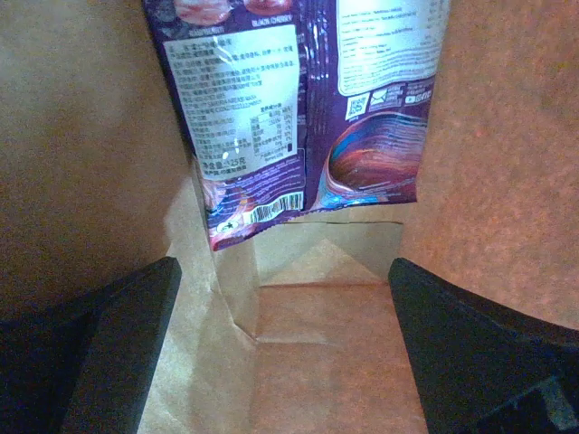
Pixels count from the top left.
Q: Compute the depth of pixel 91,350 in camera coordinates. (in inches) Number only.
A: 3.4
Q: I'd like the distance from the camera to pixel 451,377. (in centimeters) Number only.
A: 9.5
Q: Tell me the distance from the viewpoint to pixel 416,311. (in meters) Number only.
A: 0.121
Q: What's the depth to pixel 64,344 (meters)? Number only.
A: 0.075
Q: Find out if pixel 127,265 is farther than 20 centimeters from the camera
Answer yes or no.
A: No
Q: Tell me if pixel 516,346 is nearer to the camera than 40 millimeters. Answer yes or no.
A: No
